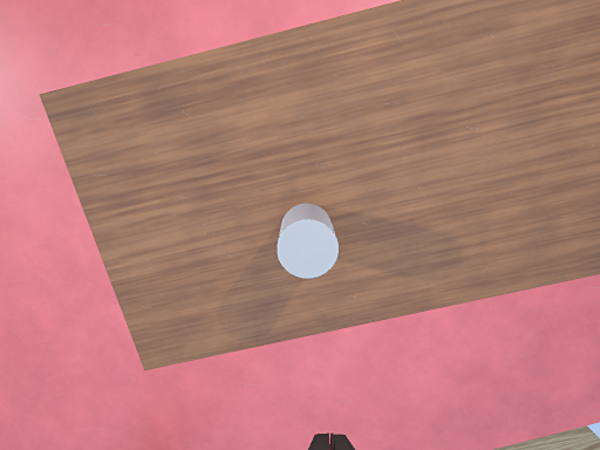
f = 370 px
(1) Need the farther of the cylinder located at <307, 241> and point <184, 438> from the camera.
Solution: Point <184, 438>.
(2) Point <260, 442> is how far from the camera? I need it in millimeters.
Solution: Roughly 476 millimeters.
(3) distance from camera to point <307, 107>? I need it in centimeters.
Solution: Roughly 37.8 centimeters.
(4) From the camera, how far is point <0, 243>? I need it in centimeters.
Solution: Roughly 41.3 centimeters.
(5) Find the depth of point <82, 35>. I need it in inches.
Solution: Roughly 14.3 inches.
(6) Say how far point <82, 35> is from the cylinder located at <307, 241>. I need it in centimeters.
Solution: Roughly 29.7 centimeters.
